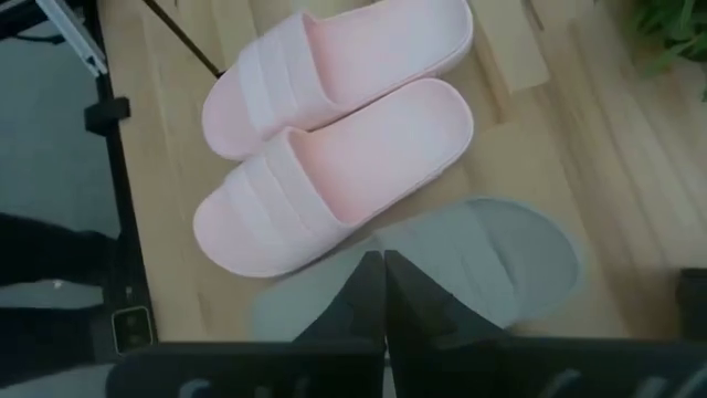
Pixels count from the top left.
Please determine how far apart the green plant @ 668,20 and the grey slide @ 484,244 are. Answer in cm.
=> 24.0 centimetres
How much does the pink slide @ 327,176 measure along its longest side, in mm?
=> 249 millimetres
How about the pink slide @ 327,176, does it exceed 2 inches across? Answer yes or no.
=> Yes
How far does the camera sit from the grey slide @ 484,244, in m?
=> 0.251 metres
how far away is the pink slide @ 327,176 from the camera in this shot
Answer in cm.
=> 29.2 centimetres
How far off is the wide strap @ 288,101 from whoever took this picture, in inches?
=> 11.4 inches
